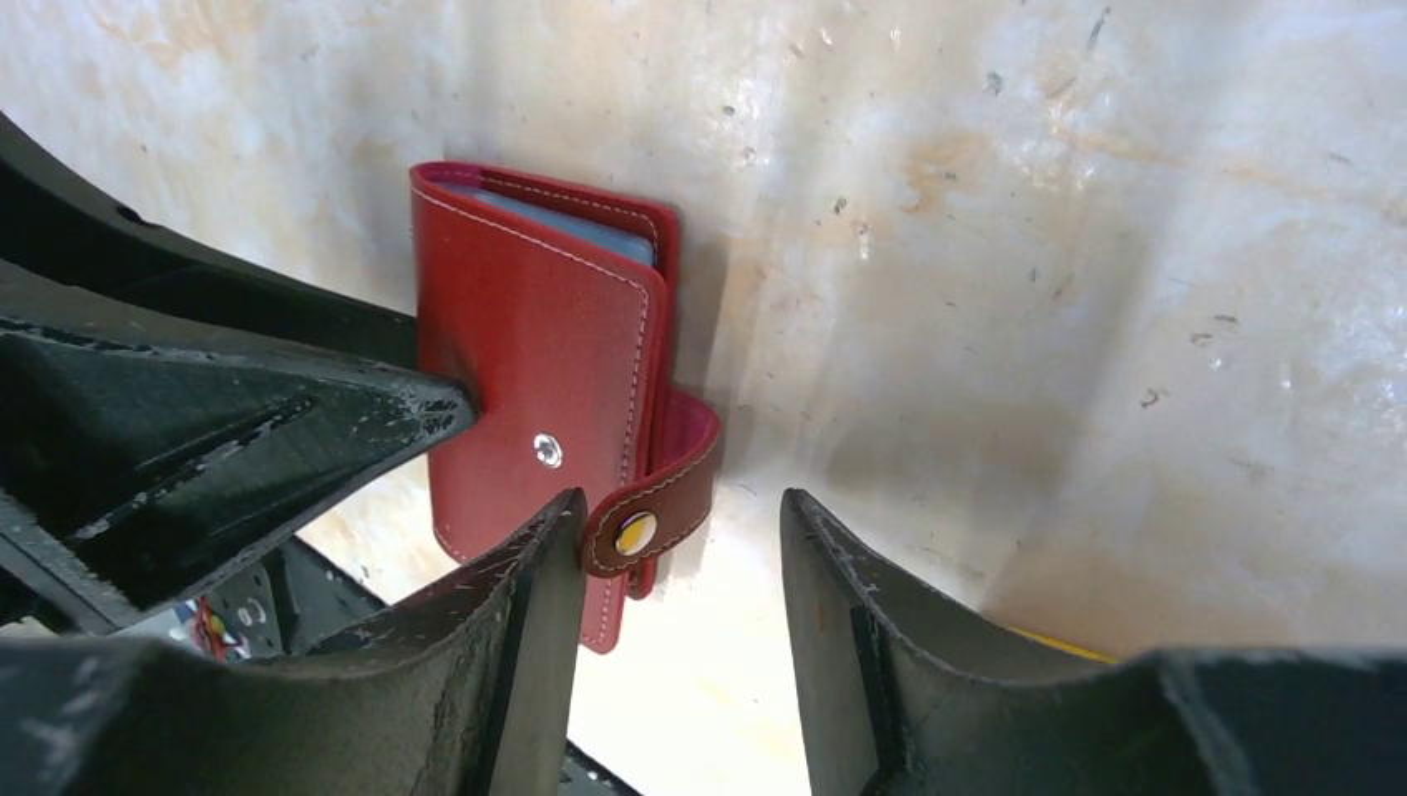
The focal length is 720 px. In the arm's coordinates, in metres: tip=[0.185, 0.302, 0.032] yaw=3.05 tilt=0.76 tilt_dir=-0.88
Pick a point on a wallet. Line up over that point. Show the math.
Wallet: pixel (545, 252)
Where the gripper would land: (684, 501)
Error right in the image ≈ -0.033 m
Error up in the image ≈ 0.048 m
Image right, in the arm's axes = (cos(yaw), sin(yaw)) = (cos(3.05), sin(3.05)) = (-0.996, 0.091)
Image up, in the arm's axes = (-sin(yaw), cos(yaw)) = (-0.091, -0.996)
Move = error right × image right + error up × image up = -0.033 × (-0.996, 0.091) + 0.048 × (-0.091, -0.996) = (0.029, -0.051) m
New position = tip + move = (0.185, 0.302) + (0.029, -0.051) = (0.214, 0.251) m
Distance to move = √(0.029² + (-0.051)²) = 0.059 m
Lined up already (within 0.02 m)? 0.059 ≥ 0.02, so no
